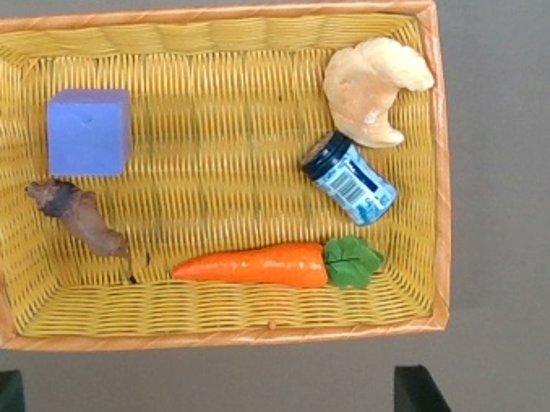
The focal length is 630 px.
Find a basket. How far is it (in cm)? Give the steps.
Position in the image: (229, 106)
Edge pixels: (193, 10), (212, 345)
Size in the image = √((212 − 193)² + (345 − 10)²) = 336 px
Physical size ≈ 28.1 cm
Depth = focal length × physical size ÷ size in the image = 630 × 28.1 ÷ 336 = 52.7 cm
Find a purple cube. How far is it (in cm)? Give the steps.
Position in the image: (90, 120)
Edge pixels: (89, 90), (89, 175)
Size in the image = 175 − 90 = 85 px
Physical size ≈ 7.3 cm
Depth = focal length × physical size ÷ size in the image = 630 × 7.3 ÷ 85 = 54.1 cm
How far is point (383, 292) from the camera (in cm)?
56.8
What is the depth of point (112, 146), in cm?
51.3
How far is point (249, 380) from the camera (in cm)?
61.5
